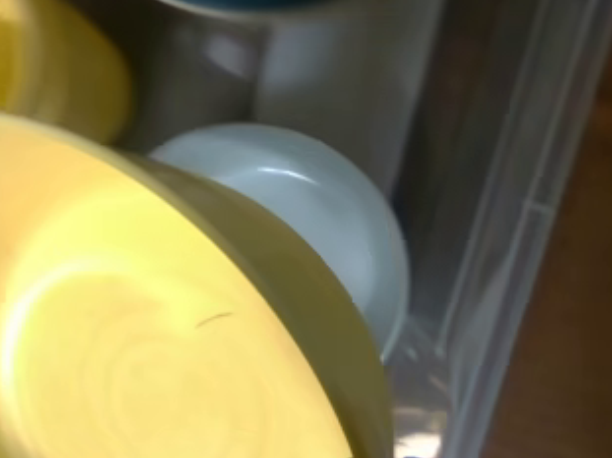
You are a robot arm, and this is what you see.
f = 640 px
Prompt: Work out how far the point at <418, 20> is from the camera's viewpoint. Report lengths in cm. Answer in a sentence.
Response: That's 30 cm.

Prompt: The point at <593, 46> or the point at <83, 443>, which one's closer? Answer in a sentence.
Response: The closer one is the point at <83, 443>.

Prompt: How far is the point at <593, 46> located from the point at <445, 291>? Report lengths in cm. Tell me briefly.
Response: Estimated: 13 cm.

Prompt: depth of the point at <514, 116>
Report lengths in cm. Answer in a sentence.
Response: It's roughly 30 cm from the lens.

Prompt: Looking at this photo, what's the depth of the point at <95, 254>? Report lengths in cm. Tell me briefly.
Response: 14 cm, roughly.

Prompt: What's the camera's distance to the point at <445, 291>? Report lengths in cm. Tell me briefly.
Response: About 30 cm.

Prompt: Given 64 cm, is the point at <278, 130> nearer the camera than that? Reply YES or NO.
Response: YES

